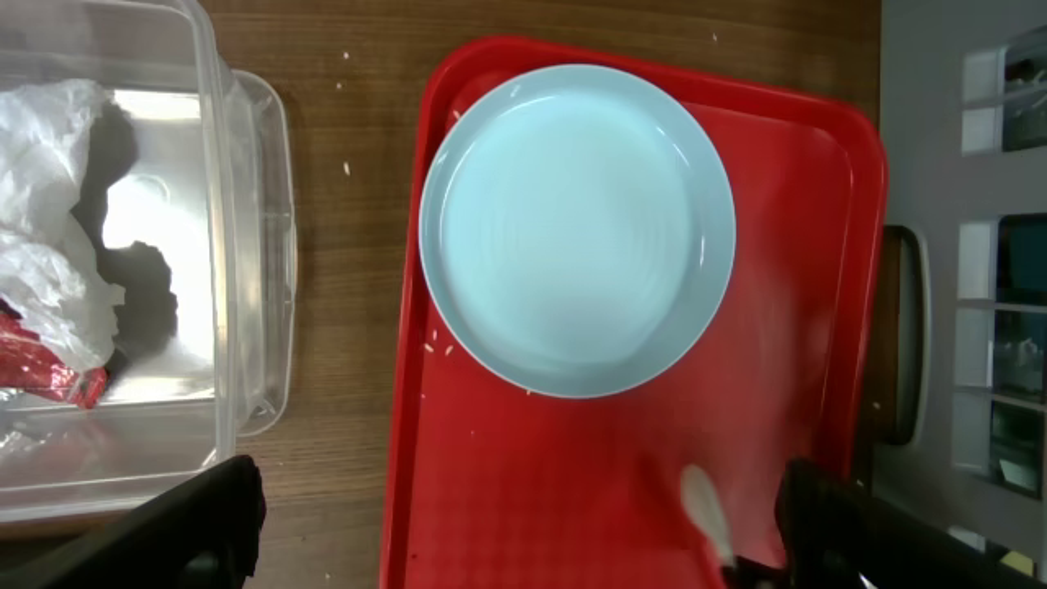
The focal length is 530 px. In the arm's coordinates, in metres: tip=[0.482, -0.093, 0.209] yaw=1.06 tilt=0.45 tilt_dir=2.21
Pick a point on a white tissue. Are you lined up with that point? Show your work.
White tissue: pixel (56, 292)
Going straight down, the gripper lands at: (449, 337)
Error right in the picture ≈ -0.169 m
Error up in the picture ≈ 0.028 m
Picture right, in the arm's axes = (cos(yaw), sin(yaw)) = (cos(1.06), sin(1.06)) = (0.489, 0.872)
Picture up, in the arm's axes = (-sin(yaw), cos(yaw)) = (-0.872, 0.489)
Move = error right × picture right + error up × picture up = -0.169 × (0.489, 0.872) + 0.028 × (-0.872, 0.489) = (-0.107, -0.134) m
New position = tip + move = (0.482, -0.093) + (-0.107, -0.134) = (0.375, -0.227) m
Distance to move = √((-0.107)² + (-0.134)²) = 0.171 m
Lined up (within 0.02 m)? 0.171 ≥ 0.02, so no
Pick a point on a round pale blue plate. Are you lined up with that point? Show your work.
Round pale blue plate: pixel (576, 228)
Going straight down, the gripper lands at: (449, 337)
Error right in the picture ≈ 0.075 m
Error up in the picture ≈ 0.065 m
Picture right, in the arm's axes = (cos(yaw), sin(yaw)) = (cos(1.06), sin(1.06)) = (0.489, 0.872)
Picture up, in the arm's axes = (-sin(yaw), cos(yaw)) = (-0.872, 0.489)
Move = error right × picture right + error up × picture up = 0.075 × (0.489, 0.872) + 0.065 × (-0.872, 0.489) = (-0.020, 0.097) m
New position = tip + move = (0.482, -0.093) + (-0.020, 0.097) = (0.462, 0.004) m
Distance to move = √((-0.020)² + 0.097²) = 0.099 m
Lined up (within 0.02 m)? 0.099 ≥ 0.02, so no
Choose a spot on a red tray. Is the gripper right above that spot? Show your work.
Red tray: pixel (529, 473)
Going straight down, the gripper lands at: (449, 337)
Error right in the picture ≈ 0.050 m
Error up in the picture ≈ -0.085 m
Picture right, in the arm's axes = (cos(yaw), sin(yaw)) = (cos(1.06), sin(1.06)) = (0.489, 0.872)
Picture up, in the arm's axes = (-sin(yaw), cos(yaw)) = (-0.872, 0.489)
Move = error right × picture right + error up × picture up = 0.050 × (0.489, 0.872) + (-0.085) × (-0.872, 0.489) = (0.099, 0.002) m
New position = tip + move = (0.482, -0.093) + (0.099, 0.002) = (0.581, -0.091) m
Distance to move = √(0.099² + 0.002²) = 0.099 m
Lined up (within 0.02 m)? 0.099 ≥ 0.02, so no
